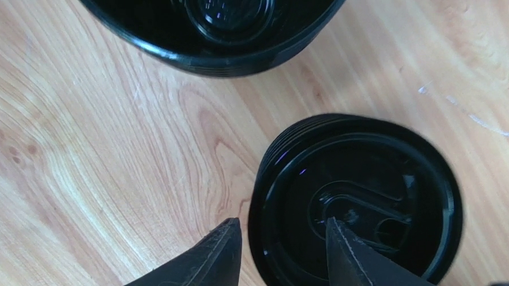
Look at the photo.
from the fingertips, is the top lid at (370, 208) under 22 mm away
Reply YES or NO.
NO

